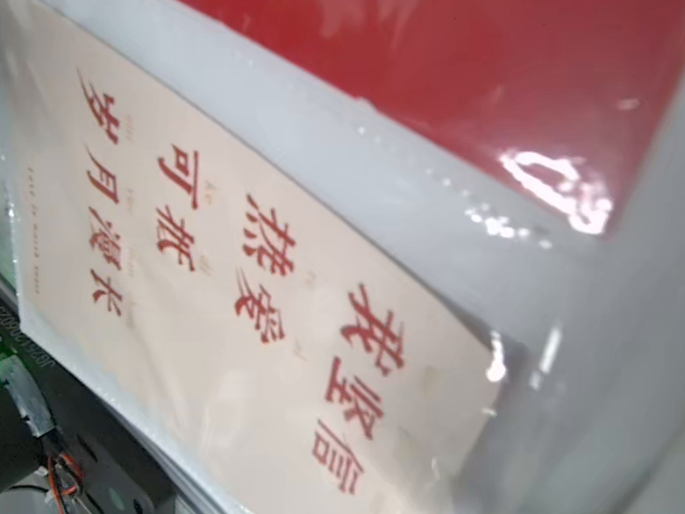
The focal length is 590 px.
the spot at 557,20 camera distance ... 6 cm
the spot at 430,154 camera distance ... 8 cm
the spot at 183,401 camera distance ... 15 cm
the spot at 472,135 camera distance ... 7 cm
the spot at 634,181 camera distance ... 6 cm
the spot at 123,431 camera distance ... 24 cm
